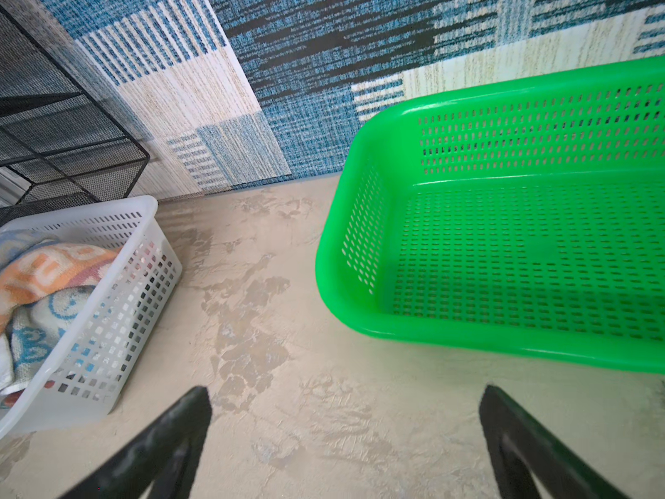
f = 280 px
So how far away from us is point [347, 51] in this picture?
35.4 centimeters

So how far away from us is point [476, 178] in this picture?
33.9 centimeters

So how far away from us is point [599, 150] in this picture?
27.9 centimeters

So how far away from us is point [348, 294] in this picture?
21.3 centimeters

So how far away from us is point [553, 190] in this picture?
29.9 centimeters

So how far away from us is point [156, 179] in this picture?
57.3 centimeters

